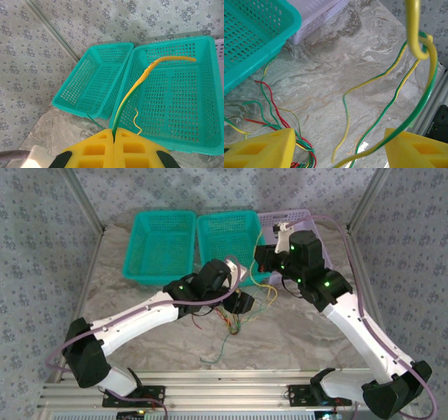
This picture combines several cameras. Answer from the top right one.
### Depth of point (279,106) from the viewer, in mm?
278 millimetres

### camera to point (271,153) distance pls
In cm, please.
6 centimetres

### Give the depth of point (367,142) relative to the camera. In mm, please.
309 millimetres

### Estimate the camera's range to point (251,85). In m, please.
0.27 metres

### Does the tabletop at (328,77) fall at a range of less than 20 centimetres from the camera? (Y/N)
N

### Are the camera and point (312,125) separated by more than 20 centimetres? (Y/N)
Y

